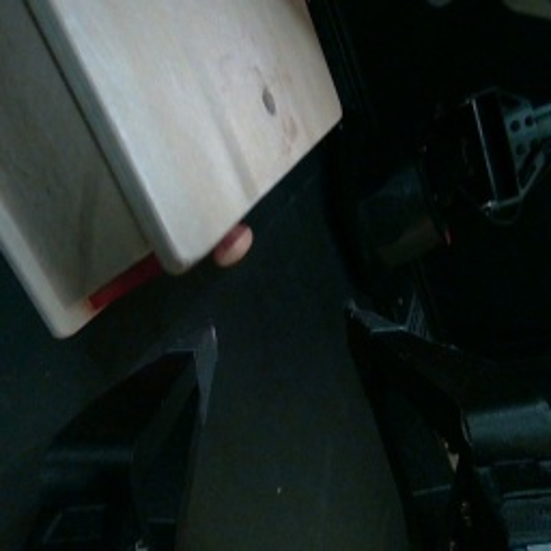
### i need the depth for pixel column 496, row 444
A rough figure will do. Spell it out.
three inches

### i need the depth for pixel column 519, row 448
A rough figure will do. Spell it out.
three inches

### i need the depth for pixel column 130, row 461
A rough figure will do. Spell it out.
three inches

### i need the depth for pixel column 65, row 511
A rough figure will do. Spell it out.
three inches

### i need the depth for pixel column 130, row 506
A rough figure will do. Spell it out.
three inches

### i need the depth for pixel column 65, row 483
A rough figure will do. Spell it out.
three inches

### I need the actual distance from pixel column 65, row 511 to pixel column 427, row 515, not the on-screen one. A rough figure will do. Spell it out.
four inches

